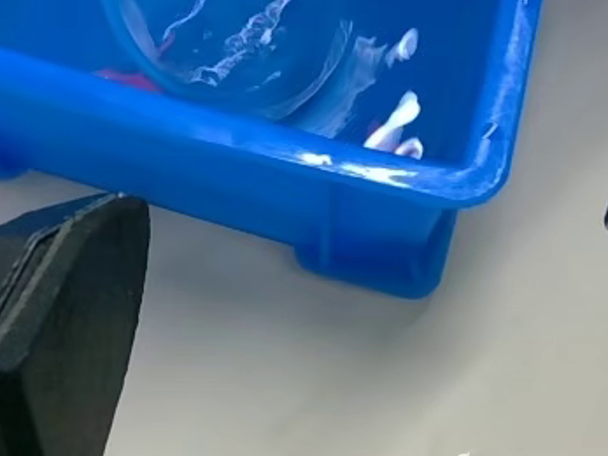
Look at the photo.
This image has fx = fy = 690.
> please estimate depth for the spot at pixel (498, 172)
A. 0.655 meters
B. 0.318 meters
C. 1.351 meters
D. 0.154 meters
D. 0.154 meters
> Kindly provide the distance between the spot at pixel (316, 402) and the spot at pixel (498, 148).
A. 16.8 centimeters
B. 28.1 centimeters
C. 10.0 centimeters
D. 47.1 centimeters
C. 10.0 centimeters
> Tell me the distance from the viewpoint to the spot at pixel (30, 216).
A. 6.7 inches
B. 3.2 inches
B. 3.2 inches
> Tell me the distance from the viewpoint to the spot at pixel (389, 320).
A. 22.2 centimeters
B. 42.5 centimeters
A. 22.2 centimeters
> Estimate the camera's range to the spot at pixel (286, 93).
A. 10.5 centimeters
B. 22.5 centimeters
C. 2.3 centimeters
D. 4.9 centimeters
B. 22.5 centimeters
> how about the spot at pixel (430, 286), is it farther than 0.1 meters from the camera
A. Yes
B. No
A. Yes
